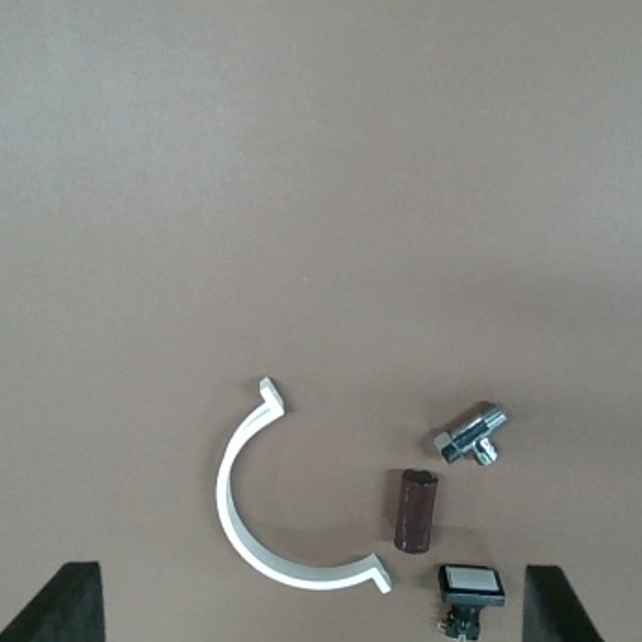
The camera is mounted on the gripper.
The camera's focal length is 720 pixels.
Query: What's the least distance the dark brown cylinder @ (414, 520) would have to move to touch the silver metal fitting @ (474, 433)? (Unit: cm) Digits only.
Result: 1.8
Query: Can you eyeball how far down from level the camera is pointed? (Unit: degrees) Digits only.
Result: 80
